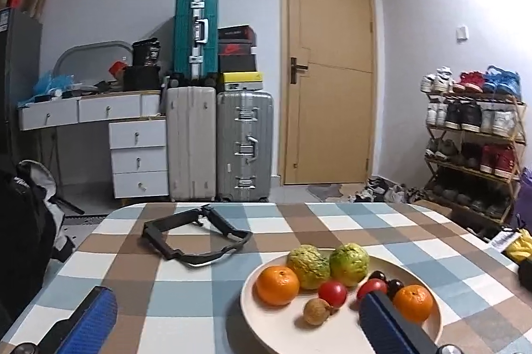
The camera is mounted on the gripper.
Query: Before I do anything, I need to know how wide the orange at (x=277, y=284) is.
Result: around 4.0 cm
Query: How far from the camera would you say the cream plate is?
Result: around 21.2 cm
